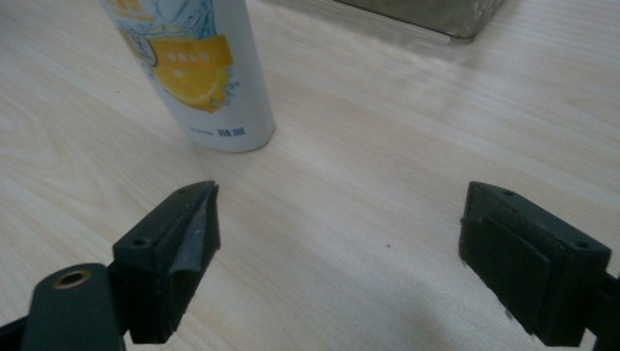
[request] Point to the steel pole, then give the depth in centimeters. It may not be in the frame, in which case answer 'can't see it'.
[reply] can't see it
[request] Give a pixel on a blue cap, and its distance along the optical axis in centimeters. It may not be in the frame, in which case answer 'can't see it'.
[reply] can't see it
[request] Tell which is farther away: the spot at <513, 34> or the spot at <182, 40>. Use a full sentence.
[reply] Comparing how far the spot at <513, 34> and the spot at <182, 40> are from the camera, the farther is the spot at <513, 34>.
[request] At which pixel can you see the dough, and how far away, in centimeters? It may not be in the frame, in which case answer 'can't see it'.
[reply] can't see it
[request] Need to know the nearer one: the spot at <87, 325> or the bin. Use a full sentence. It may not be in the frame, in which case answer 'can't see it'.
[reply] In the depth comparison of the spot at <87, 325> and the bin, the closer one is the spot at <87, 325>.
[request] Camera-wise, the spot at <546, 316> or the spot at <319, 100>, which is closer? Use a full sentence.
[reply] Of the spot at <546, 316> and the spot at <319, 100>, the lower depth value goes to the spot at <546, 316>.
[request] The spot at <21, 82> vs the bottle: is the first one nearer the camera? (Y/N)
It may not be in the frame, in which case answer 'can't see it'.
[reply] N.
